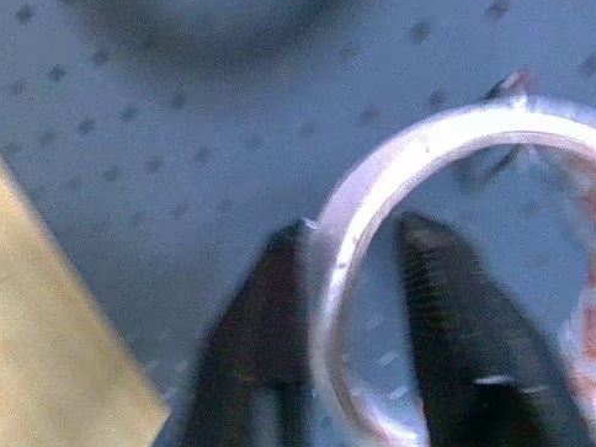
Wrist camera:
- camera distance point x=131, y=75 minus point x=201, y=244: -3.7 cm
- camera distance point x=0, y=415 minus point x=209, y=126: 3.3 cm
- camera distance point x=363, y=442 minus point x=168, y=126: -9.9 cm
